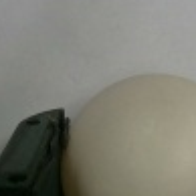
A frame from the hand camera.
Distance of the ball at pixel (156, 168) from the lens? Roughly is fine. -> 3in
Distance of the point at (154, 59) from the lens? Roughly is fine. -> 5in
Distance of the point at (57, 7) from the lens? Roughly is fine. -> 5in
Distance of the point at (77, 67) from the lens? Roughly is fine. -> 5in
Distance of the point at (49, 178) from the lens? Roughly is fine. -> 3in
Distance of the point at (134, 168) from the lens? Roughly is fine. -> 3in
